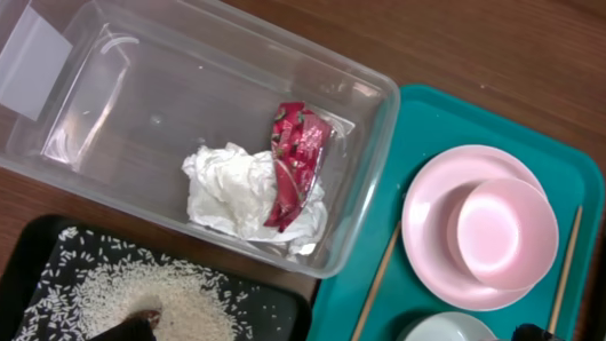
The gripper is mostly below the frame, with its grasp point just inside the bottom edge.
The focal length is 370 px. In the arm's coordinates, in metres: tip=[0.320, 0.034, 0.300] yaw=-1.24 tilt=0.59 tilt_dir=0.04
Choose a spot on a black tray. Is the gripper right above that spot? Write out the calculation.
Black tray: at (37, 251)
Spot straight below the gripper: (276, 268)
Gap right in the picture ~ -0.229 m
Gap up in the picture ~ 0.017 m
Picture right, in the arm's axes = (cos(yaw), sin(yaw)) = (cos(-1.24), sin(-1.24)) = (0.325, -0.946)
Picture up, in the arm's axes = (-sin(yaw), cos(yaw)) = (0.946, 0.325)
Move = gap right * picture right + gap up * picture up = -0.229 * (0.325, -0.946) + 0.017 * (0.946, 0.325) = (-0.058, 0.222) m
Goal = tip + move = (0.320, 0.034) + (-0.058, 0.222) = (0.262, 0.256) m
Distance to move = sqrt((-0.058)**2 + 0.222**2) = 0.229 m
Lined up (within 0.02 m)? 0.229 >= 0.02, so no
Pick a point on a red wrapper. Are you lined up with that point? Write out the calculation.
Red wrapper: at (301, 131)
Spot straight below the gripper: (276, 268)
Gap right in the picture ~ 0.018 m
Gap up in the picture ~ 0.138 m
Picture right, in the arm's axes = (cos(yaw), sin(yaw)) = (cos(-1.24), sin(-1.24)) = (0.325, -0.946)
Picture up, in the arm's axes = (-sin(yaw), cos(yaw)) = (0.946, 0.325)
Move = gap right * picture right + gap up * picture up = 0.018 * (0.325, -0.946) + 0.138 * (0.946, 0.325) = (0.136, 0.028) m
Goal = tip + move = (0.320, 0.034) + (0.136, 0.028) = (0.456, 0.062) m
Distance to move = sqrt(0.136**2 + 0.028**2) = 0.139 m
Lined up (within 0.02 m)? 0.139 >= 0.02, so no
